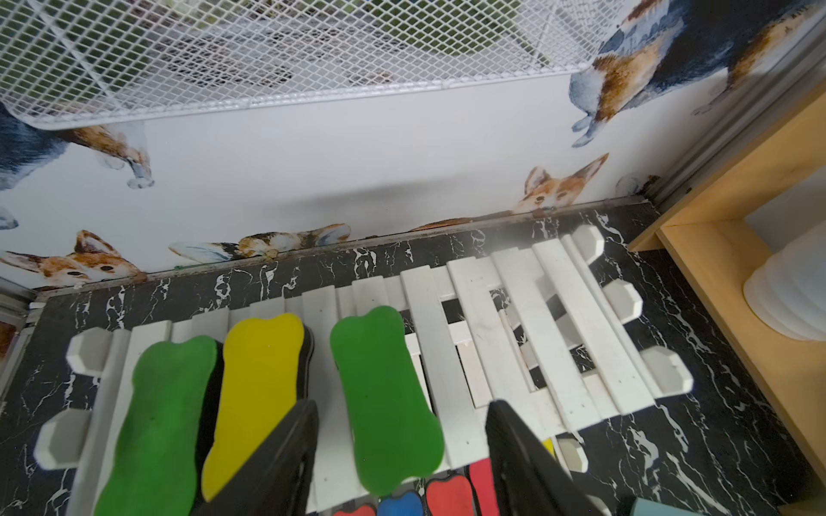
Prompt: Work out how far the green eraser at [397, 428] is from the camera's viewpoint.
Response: about 12.2 cm

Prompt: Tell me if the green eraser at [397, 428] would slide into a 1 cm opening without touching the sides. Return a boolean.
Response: false

